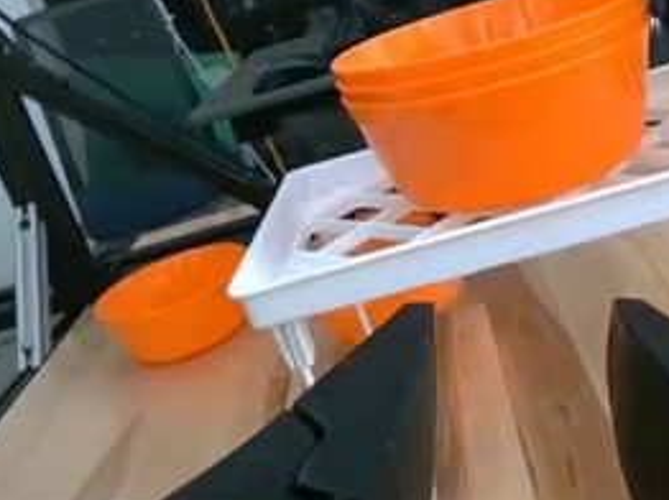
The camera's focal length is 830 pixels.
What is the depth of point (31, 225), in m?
0.750
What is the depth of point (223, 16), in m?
3.295
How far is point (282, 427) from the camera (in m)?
0.071
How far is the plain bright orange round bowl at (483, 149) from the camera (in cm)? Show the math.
Real span ≈ 9.6 cm
Edges: (382, 164), (644, 98)
Apparent span = √((644 − 382)² + (164 − 98)²) = 270 px
Depth = focal length × real span ÷ apparent span = 830 × 9.6 ÷ 270 = 29.5 cm
